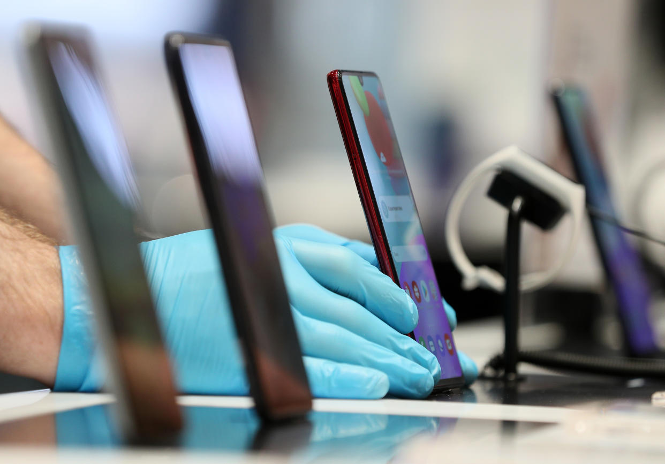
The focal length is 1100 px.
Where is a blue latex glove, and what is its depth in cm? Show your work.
Position in the image: (216, 331)
Edge pixels: (65, 307), (434, 358)
Span in pixels = √((434 - 65)² + (358 - 307)²) = 373 px
Physical span ≈ 17.9 cm
Depth = focal length × physical span / span in pixels = 1100 × 17.9 / 373 = 52.8 cm
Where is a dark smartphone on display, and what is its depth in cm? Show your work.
Position in the image: (106, 227)
Edge pixels: (55, 28), (156, 434)
Span in pixels = √((156 - 55)² + (434 - 28)²) = 418 px
Physical span ≈ 14.7 cm
Depth = focal length × physical span / span in pixels = 1100 × 14.7 / 418 = 38.7 cm
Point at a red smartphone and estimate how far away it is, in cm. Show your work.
Position in the image: (392, 211)
Edge pixels: (346, 73), (453, 387)
Span in pixels = √((453 - 346)² + (387 - 73)²) = 332 px
Physical span ≈ 16.3 cm
Depth = focal length × physical span / span in pixels = 1100 × 16.3 / 332 = 54.0 cm
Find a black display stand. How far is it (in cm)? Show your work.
Position in the image: (517, 213)
Edge pixels: (507, 381), (523, 181)
Span in pixels = √((523 - 507)² + (381 - 181)²) = 201 px
Physical span ≈ 11.8 cm
Depth = focal length × physical span / span in pixels = 1100 × 11.8 / 201 = 64.6 cm
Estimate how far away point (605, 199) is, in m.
0.86
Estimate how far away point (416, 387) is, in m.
0.52
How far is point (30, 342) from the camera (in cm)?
55.3
